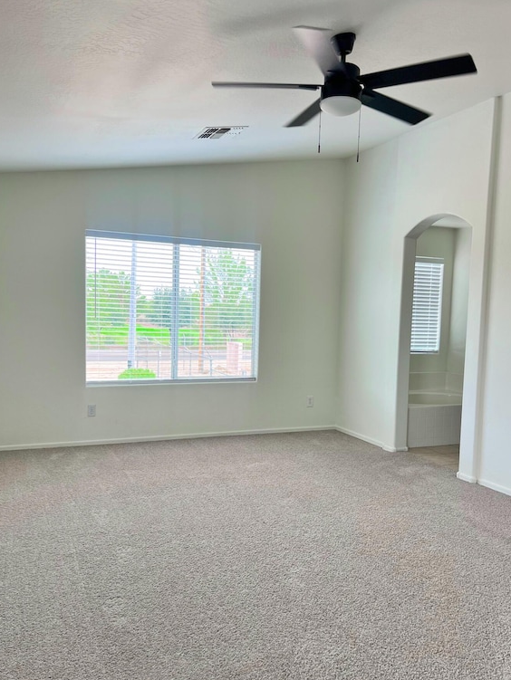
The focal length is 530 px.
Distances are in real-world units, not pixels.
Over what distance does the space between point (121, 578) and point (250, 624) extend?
759mm

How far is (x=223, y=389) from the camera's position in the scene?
5.80 m

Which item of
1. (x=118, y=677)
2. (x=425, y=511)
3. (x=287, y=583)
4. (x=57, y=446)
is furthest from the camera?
(x=57, y=446)

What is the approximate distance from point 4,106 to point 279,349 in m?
3.64

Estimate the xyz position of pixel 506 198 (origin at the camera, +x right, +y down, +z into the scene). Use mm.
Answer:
(1964, -1103, 4147)

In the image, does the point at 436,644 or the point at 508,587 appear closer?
the point at 436,644

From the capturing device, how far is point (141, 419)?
5.48m

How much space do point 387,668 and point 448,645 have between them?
1.09 feet

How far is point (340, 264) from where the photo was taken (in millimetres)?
6208

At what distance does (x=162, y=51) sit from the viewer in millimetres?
2729

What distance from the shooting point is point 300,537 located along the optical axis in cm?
323

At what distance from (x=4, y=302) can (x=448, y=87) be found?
415 cm

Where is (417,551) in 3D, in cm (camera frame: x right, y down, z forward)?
(94, 123, 306)

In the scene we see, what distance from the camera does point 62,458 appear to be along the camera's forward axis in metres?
4.79

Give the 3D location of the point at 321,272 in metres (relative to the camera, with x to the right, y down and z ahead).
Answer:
(0.76, -0.78, 6.14)

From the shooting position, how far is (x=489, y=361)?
4.27 metres

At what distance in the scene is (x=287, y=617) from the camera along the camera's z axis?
7.79 ft

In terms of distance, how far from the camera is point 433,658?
6.87ft

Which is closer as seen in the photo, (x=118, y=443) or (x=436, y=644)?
(x=436, y=644)

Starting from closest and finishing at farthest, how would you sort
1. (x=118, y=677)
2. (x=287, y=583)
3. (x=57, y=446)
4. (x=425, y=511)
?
(x=118, y=677) < (x=287, y=583) < (x=425, y=511) < (x=57, y=446)

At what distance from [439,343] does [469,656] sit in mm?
5204

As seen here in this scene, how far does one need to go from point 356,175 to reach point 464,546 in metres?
4.17

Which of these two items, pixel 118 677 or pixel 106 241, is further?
pixel 106 241
